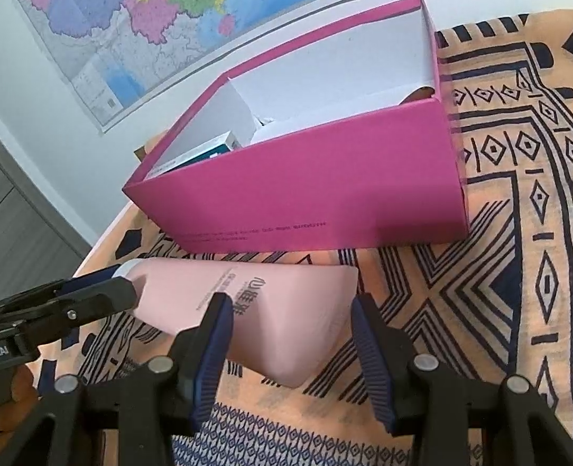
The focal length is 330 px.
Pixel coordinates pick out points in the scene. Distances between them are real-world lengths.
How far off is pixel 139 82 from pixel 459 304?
2.111 ft

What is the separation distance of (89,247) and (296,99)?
1.365m

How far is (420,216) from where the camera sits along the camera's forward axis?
0.188 m

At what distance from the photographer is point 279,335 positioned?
0.120 metres

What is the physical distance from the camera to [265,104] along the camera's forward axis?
44.3 cm

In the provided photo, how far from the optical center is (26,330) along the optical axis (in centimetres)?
11.0

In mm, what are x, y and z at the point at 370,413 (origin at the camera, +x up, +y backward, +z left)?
(-96, -149, -44)

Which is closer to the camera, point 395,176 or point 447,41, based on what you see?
point 395,176

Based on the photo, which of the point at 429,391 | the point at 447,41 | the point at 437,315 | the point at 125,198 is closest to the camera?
the point at 429,391

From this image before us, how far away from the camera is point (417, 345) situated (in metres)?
0.164

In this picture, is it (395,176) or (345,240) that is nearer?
(395,176)

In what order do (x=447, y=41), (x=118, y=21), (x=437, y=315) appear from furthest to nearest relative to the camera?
(x=118, y=21)
(x=447, y=41)
(x=437, y=315)

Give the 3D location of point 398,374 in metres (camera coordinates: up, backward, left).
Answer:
(-0.036, -0.073, -0.028)

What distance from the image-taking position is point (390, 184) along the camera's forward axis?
177 mm

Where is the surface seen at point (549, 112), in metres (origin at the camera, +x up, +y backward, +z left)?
(0.109, -0.213, -0.245)

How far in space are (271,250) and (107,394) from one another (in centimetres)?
21.9

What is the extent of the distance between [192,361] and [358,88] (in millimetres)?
383

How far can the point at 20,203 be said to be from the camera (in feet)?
3.500

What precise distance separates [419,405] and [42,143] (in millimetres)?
1321

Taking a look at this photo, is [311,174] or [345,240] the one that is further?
[345,240]

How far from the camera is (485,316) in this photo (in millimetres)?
150

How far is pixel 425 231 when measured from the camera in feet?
0.649

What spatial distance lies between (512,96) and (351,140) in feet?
0.786
